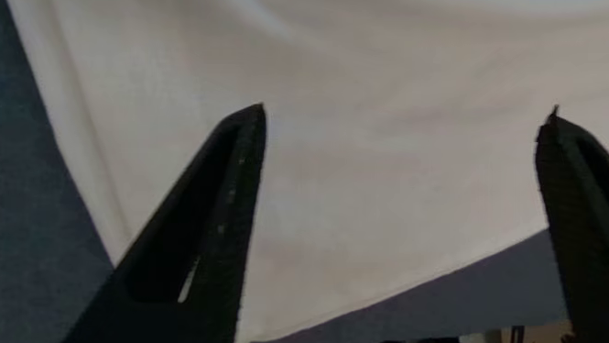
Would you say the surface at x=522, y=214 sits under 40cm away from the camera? Yes
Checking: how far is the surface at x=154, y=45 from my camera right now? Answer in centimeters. 14.5cm.
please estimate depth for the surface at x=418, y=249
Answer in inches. 8.1in from the camera.
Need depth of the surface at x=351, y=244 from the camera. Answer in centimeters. Depth: 19.4cm.
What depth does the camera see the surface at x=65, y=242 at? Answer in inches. Looks like 6.1in.
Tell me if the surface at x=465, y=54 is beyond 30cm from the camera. No
